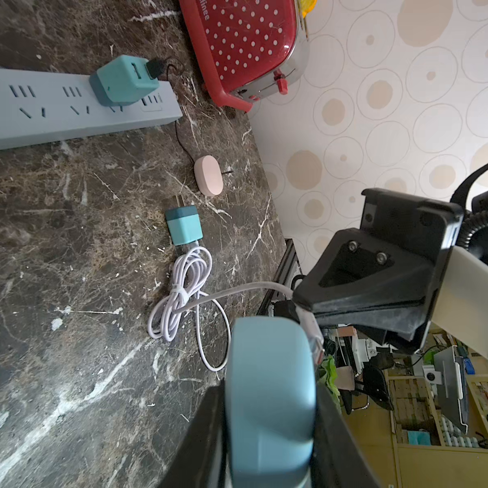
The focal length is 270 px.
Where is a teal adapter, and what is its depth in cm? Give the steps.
Position in the image: (184, 222)
Endpoints: (169, 229), (199, 220)
Size in pixels = sqrt((199 - 169)**2 + (229 - 220)**2) = 31 px
Actual size ~ 4.1 cm
Depth = focal length * actual size / size in pixels = 270 * 4.1 / 31 = 35.7 cm
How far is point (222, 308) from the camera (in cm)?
44.5
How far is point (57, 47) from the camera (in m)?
0.264
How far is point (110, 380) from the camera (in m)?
0.255
